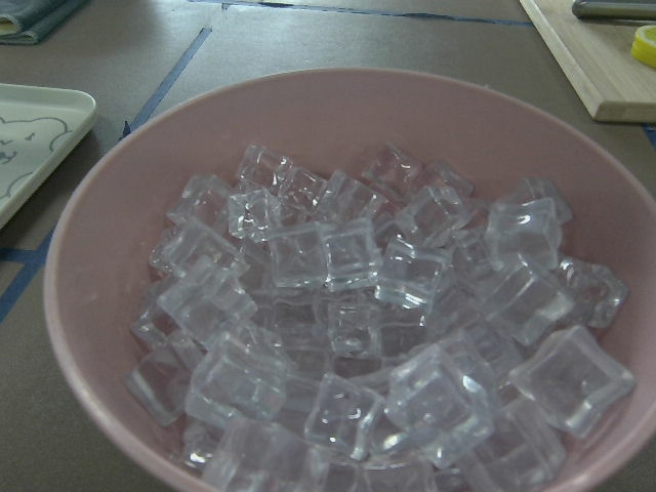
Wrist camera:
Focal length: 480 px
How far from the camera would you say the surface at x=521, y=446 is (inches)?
5.4 in
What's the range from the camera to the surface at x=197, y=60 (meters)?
0.442 m
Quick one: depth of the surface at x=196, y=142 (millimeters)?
218 mm
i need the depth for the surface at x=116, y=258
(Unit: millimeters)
182 mm
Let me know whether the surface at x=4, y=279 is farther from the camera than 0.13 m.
Yep
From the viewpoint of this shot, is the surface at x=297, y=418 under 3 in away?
Nope
